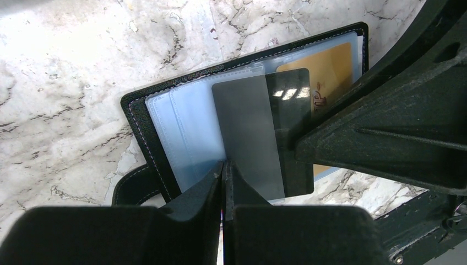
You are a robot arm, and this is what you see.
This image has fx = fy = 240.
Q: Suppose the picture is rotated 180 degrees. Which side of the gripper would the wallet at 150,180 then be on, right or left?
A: right
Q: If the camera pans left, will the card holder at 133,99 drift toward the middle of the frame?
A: yes
